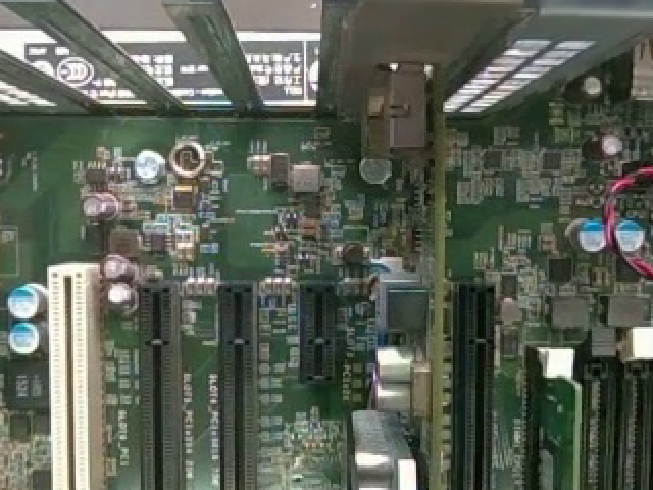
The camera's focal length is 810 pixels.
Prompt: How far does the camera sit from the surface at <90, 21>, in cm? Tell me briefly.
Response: Along the camera's viewing axis, the surface at <90, 21> is 11.6cm out.

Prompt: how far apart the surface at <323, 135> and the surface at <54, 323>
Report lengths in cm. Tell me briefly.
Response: A straight line from the surface at <323, 135> to the surface at <54, 323> would be 8.2cm long.

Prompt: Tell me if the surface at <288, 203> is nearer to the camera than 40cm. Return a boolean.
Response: true

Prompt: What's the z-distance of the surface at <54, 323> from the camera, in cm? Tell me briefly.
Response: From the viewpoint of this photo, the surface at <54, 323> is 19.9cm away.

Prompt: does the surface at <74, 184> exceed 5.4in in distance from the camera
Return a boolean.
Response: true

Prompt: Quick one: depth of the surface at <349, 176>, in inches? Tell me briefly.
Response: The camera sees the surface at <349, 176> at a depth of 8.3in.

